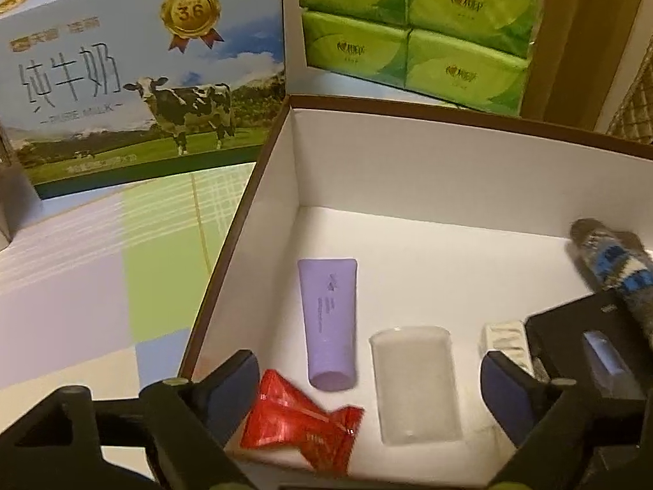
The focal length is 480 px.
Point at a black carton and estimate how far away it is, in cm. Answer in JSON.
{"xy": [595, 342], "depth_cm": 28.9}
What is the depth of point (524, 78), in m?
0.452
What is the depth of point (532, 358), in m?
0.298
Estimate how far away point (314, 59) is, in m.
0.545
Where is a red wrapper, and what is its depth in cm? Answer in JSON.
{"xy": [298, 422], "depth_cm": 26.5}
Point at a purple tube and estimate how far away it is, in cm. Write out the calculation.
Location: (328, 319)
Edge pixels: (303, 325), (356, 325)
Apparent span = 356 - 303 = 53 px
Actual span ≈ 3.7 cm
Distance from the camera = focal length * actual span / apparent span = 480 * 3.7 / 53 = 33.5 cm
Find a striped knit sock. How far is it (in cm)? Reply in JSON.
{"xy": [633, 284], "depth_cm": 30.3}
